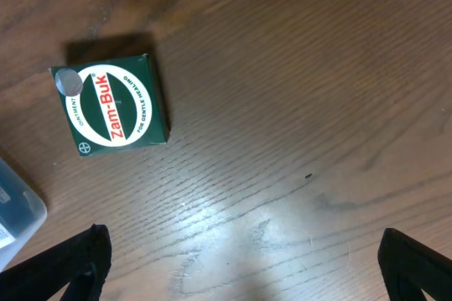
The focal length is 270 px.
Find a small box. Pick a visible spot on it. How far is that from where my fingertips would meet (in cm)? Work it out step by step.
Where the fingertips would meet: pixel (243, 248), depth ≈ 9.5 cm
Small box: pixel (115, 112), depth ≈ 18.3 cm
Forward = object depth - fingertip depth = 18.3 - 9.5 = 8.8 cm
Right of the fingertips ≈ -8.7 cm
Down from the fingertips ≈ -5.9 cm
Total distance = sqrt(forward^2 + right^2 + down^2) = sqrt(8.8^2 + (-8.7)^2 + (-5.9)^2) = 13.7 cm
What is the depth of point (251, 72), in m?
0.212
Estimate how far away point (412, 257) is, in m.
0.077
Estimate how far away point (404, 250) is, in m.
0.081
